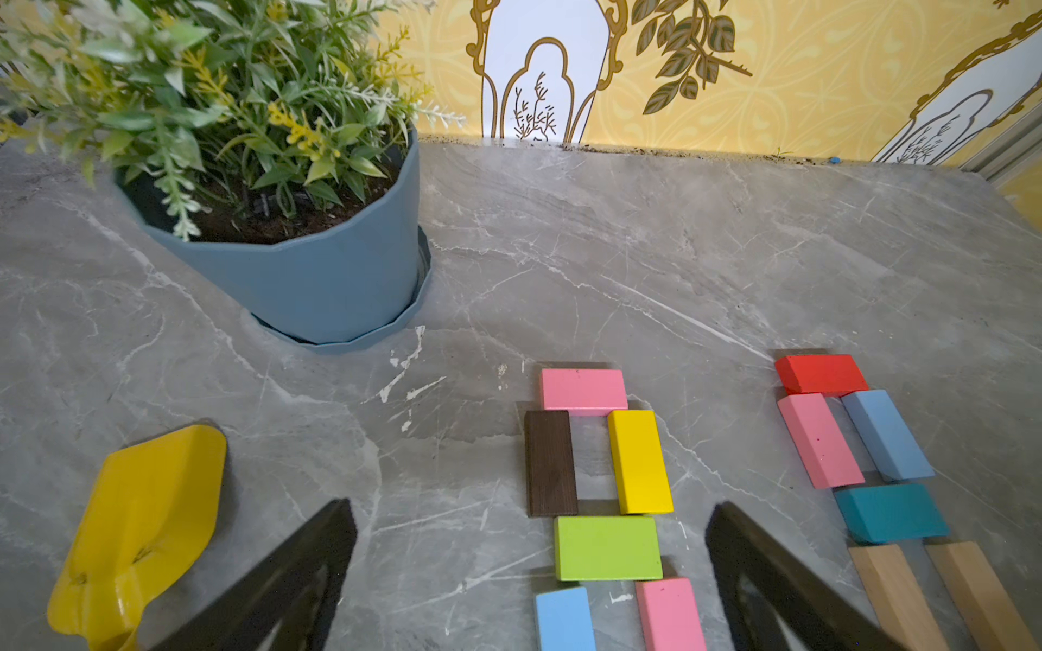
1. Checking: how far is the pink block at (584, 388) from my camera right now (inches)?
Roughly 10 in.
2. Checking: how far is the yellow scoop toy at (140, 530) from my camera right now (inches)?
Roughly 7 in.
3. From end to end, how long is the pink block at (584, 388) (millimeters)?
Maybe 61 mm.
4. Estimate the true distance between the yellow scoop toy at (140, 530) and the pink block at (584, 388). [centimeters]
It's about 25 cm.
